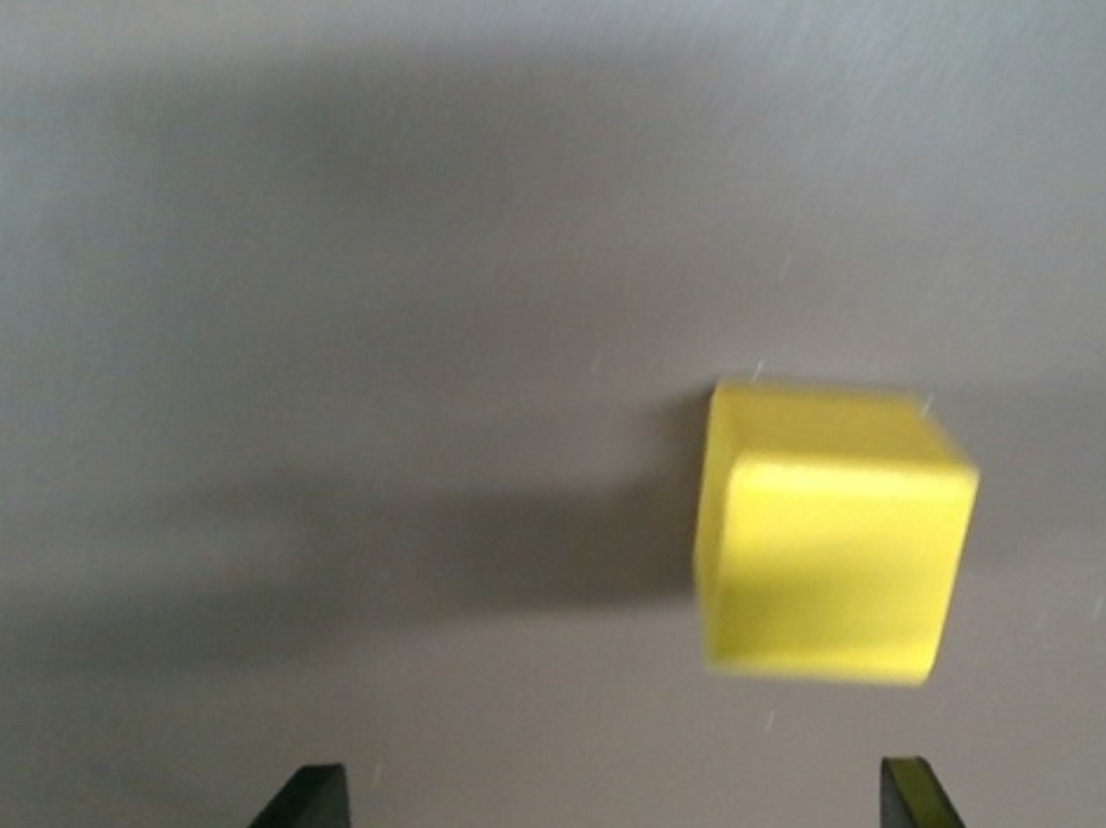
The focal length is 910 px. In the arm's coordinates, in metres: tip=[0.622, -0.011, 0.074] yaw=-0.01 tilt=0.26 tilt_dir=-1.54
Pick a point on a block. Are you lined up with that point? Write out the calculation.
Block: at (838, 497)
Going straight down, the gripper lands at: (628, 551)
Offset right in the picture ≈ 0.046 m
Offset up in the picture ≈ 0.038 m
Picture right, in the arm's axes = (cos(yaw), sin(yaw)) = (cos(-0.01), sin(-0.01)) = (1.000, -0.010)
Picture up, in the arm's axes = (-sin(yaw), cos(yaw)) = (0.010, 1.000)
Move = offset right × picture right + offset up × picture up = 0.046 × (1.000, -0.010) + 0.038 × (0.010, 1.000) = (0.046, 0.038) m
Goal = tip + move = (0.622, -0.011) + (0.046, 0.038) = (0.668, 0.027) m
Length of the move = √(0.046² + 0.038²) = 0.060 m
Lined up (within 0.02 m)? 0.060 ≥ 0.02, so no
